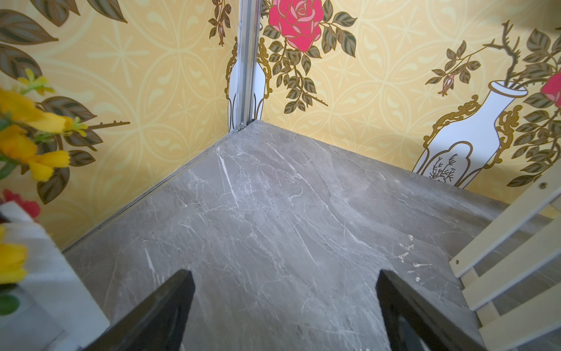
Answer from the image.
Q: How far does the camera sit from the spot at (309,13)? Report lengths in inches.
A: Approx. 16.5 in.
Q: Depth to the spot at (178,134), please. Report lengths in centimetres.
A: Approx. 36.4 cm.
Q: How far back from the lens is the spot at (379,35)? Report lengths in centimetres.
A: Approx. 40.2 cm.
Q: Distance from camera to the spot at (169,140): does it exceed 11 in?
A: Yes.
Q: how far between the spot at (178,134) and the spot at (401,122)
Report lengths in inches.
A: Approx. 19.2 in.
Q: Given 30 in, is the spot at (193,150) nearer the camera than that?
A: Yes.
